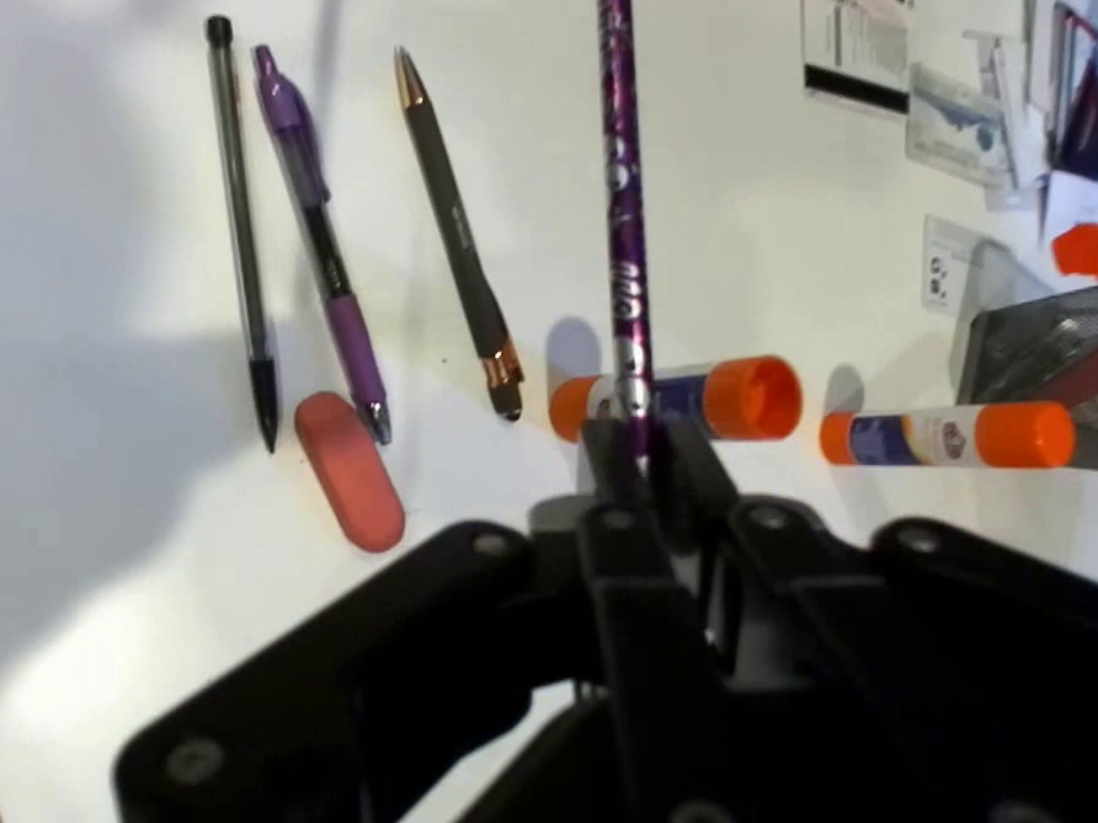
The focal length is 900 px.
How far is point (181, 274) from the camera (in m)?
0.296
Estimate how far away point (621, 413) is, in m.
0.167
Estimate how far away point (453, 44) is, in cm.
35.3
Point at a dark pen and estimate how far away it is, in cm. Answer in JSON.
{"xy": [459, 231], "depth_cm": 34.3}
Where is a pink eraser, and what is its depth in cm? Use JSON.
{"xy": [348, 473], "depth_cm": 30.8}
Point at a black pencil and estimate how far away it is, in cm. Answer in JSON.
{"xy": [238, 209], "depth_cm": 30.3}
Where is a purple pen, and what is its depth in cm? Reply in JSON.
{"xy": [316, 231], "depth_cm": 31.5}
